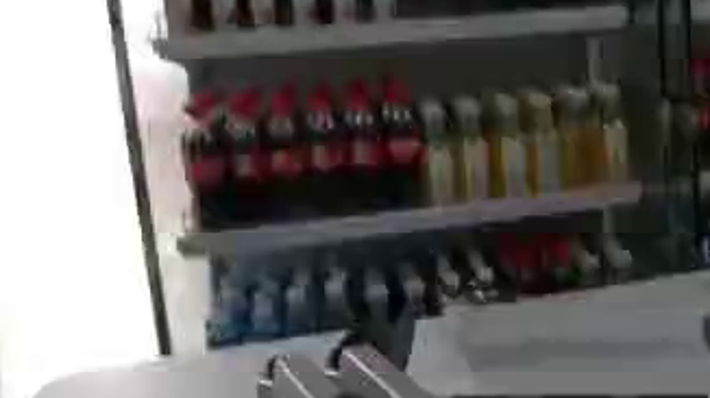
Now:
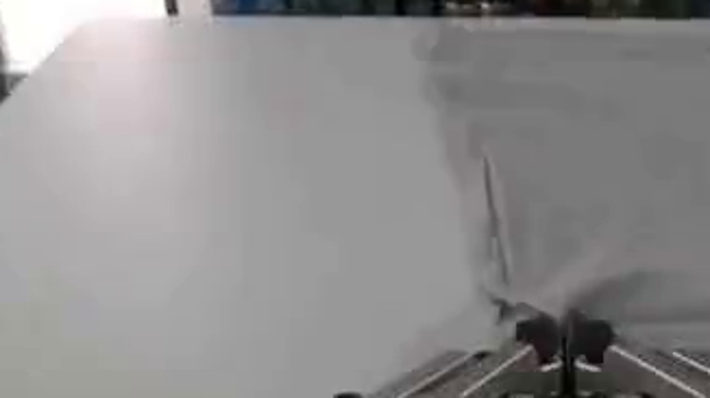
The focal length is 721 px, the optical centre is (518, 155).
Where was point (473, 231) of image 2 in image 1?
out of view
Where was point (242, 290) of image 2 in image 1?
out of view
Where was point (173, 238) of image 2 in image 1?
out of view
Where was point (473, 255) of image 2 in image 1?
out of view
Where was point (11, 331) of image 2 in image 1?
out of view
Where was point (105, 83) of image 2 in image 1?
out of view
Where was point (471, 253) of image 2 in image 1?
out of view
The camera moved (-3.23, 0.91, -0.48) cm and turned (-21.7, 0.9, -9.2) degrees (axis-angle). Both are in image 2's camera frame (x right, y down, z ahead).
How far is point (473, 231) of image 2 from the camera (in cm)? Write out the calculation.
Match in image 1: out of view, so can't triangulate
Depth by eye ~ 39.2 cm
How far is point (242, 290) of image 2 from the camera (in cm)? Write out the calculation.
Match in image 1: out of view, so can't triangulate
Depth by eye ~ 33.8 cm
